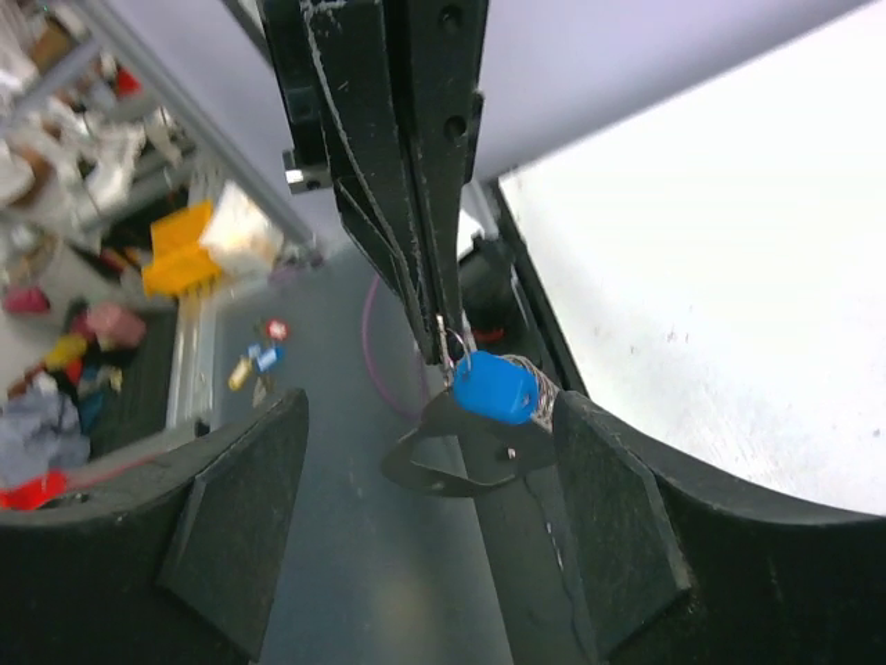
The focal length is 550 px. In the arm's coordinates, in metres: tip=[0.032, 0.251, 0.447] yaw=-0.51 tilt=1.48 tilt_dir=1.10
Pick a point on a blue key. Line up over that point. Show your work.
Blue key: pixel (493, 388)
Where the gripper would land: (633, 611)
Gap right in the image ~ 0.006 m (measured in the arm's xy plane; from this camera angle, the point appears left of the landing spot)
Gap up in the image ~ 0.023 m
Image right, in the arm's axes = (cos(yaw), sin(yaw)) = (cos(-0.51), sin(-0.51)) = (0.873, -0.488)
Image up, in the arm's axes = (-sin(yaw), cos(yaw)) = (0.488, 0.873)
Move = gap right * image right + gap up * image up = 0.006 * (0.873, -0.488) + 0.023 * (0.488, 0.873) = (0.016, 0.017) m
Goal = tip + move = (0.032, 0.251) + (0.016, 0.017) = (0.048, 0.268) m
Length of the move = sqrt(0.016**2 + 0.017**2) = 0.023 m
Lined up before moving (within 0.02 m)? 0.023 >= 0.02, so no
